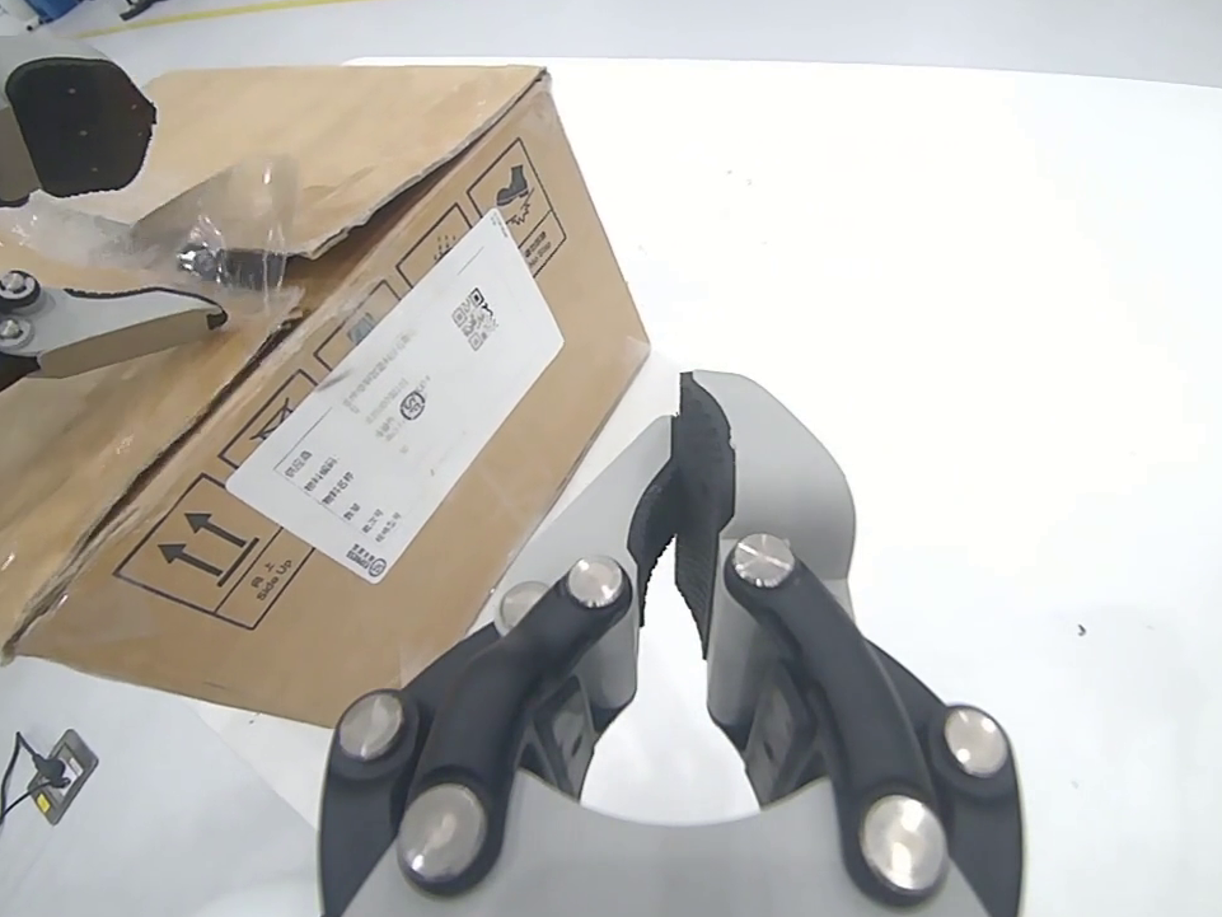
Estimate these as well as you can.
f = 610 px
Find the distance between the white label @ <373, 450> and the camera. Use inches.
8.5
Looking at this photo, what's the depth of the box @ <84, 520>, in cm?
15.3
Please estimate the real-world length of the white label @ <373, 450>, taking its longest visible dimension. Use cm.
13.1
